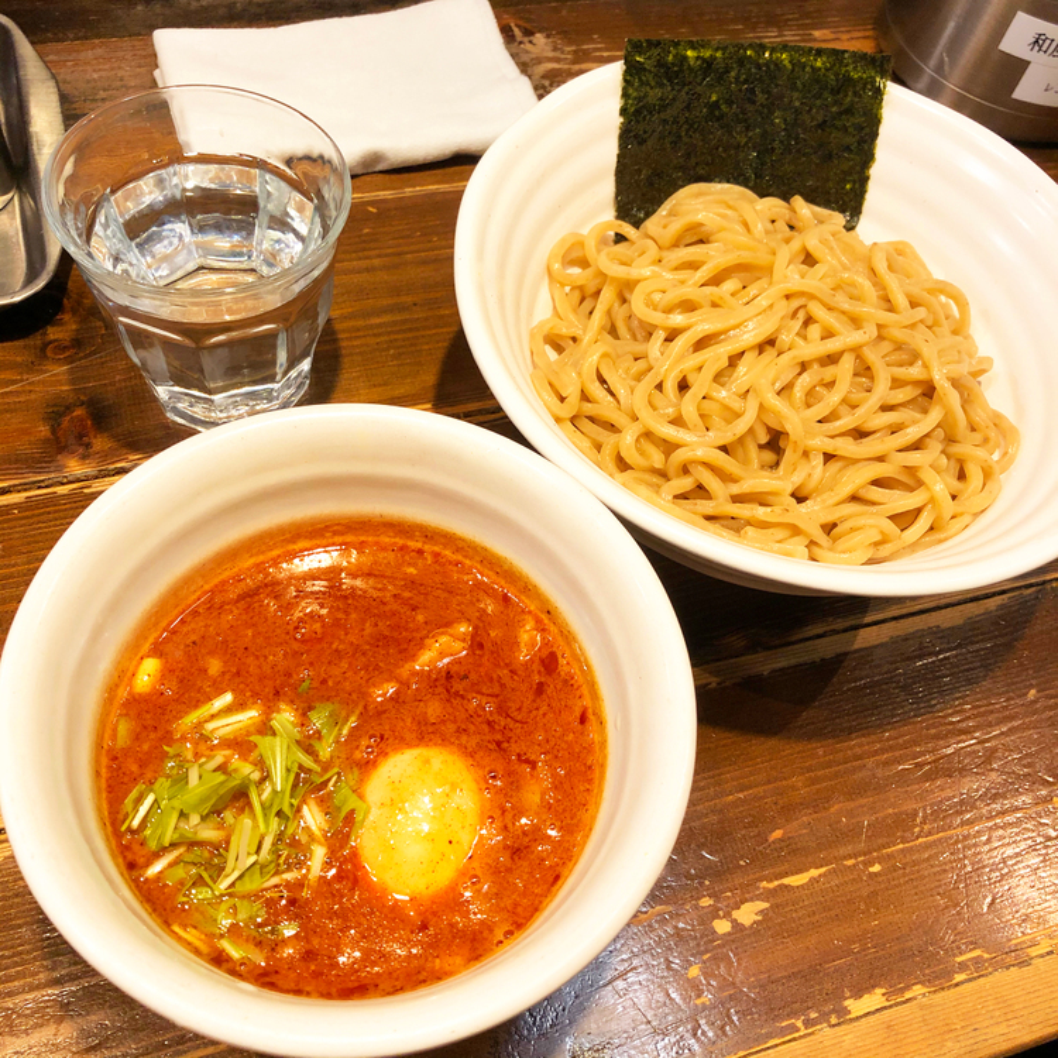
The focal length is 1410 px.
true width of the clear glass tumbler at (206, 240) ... 3.3 inches
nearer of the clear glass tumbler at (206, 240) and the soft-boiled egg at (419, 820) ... The soft-boiled egg
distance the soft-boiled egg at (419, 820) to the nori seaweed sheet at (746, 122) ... 9.6 inches
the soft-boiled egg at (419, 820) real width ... 1.4 inches
